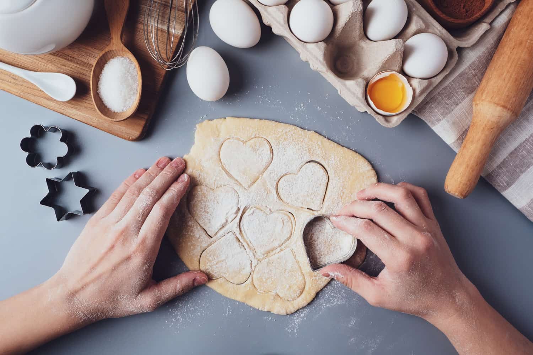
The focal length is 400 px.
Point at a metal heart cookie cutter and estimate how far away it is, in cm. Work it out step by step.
Position in the image: (322, 246)
Opposite edges: (303, 226), (361, 263)
Apparent size = √((361 - 303)² + (263 - 226)²) = 69 px
Physical size ≈ 6.9 cm
Distance from the camera = focal length × physical size / apparent size = 400 × 6.9 / 69 = 40.0 cm
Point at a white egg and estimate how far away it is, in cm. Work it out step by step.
Position in the image: (207, 74)
Opposite edges: (199, 47), (215, 100)
Apparent size = √((215 - 199)² + (100 - 47)²) = 55 px
Physical size ≈ 5.3 cm
Distance from the camera = focal length × physical size / apparent size = 400 × 5.3 / 55 = 38.5 cm
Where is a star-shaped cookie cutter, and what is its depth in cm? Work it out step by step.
Position in the image: (56, 191)
Opposite edges: (41, 200), (95, 190)
Apparent size = √((95 - 41)² + (200 - 190)²) = 55 px
Physical size ≈ 5.7 cm
Distance from the camera = focal length × physical size / apparent size = 400 × 5.7 / 55 = 41.5 cm
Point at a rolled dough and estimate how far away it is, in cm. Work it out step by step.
Position in the image: (265, 209)
Opposite edges: (234, 299), (292, 126)
Apparent size = √((292 - 234)² + (299 - 126)²) = 182 px
Physical size ≈ 18.4 cm
Distance from the camera = focal length × physical size / apparent size = 400 × 18.4 / 182 = 40.4 cm
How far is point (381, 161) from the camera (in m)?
0.410
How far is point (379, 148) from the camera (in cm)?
41.1
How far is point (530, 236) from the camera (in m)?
0.417
